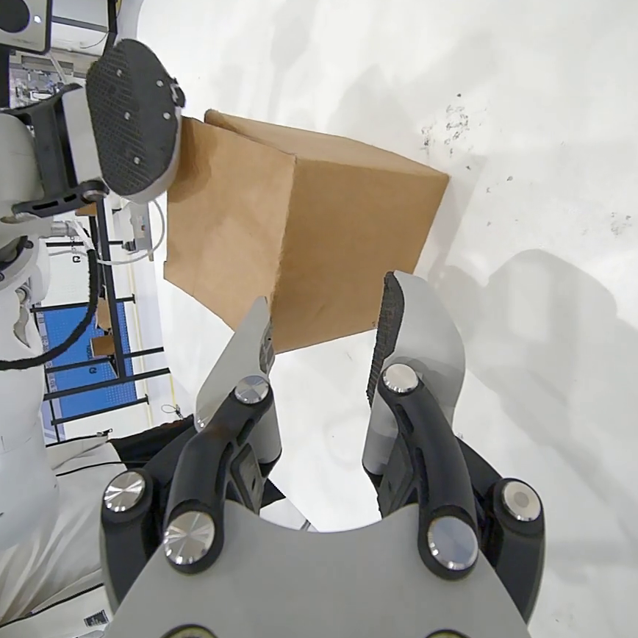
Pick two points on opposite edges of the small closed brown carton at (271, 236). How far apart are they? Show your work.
Real size ~ 11.4 cm
Endpoints: (168, 212), (414, 269)
Size in the image = sqrt((414 - 168)**2 + (269 - 212)**2) = 253 px
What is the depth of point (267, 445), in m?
0.09
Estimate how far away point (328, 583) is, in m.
0.05
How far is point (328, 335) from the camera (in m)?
0.16
